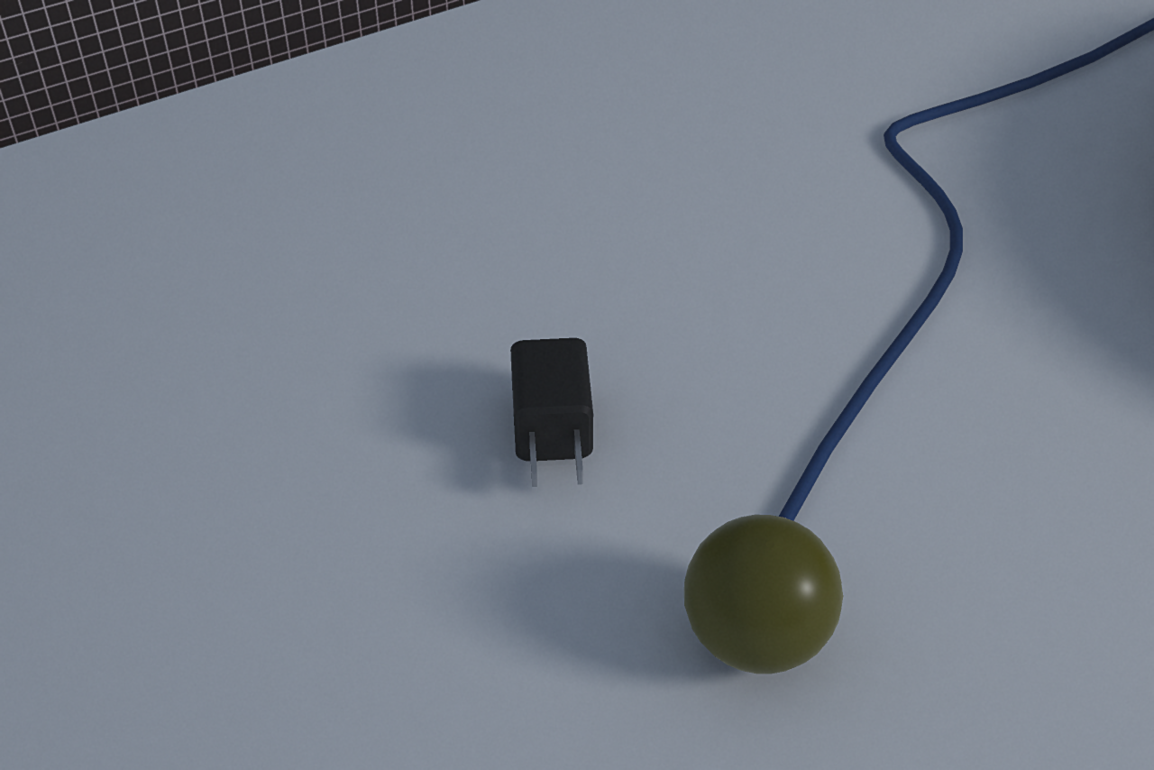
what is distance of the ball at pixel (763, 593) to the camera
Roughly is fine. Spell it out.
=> thirty-six centimetres
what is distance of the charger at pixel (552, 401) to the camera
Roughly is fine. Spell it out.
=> forty-two centimetres
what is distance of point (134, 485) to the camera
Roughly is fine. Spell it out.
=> forty-three centimetres
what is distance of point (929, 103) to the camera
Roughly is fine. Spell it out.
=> fifty-six centimetres
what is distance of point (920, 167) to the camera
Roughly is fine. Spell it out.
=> fifty-two centimetres
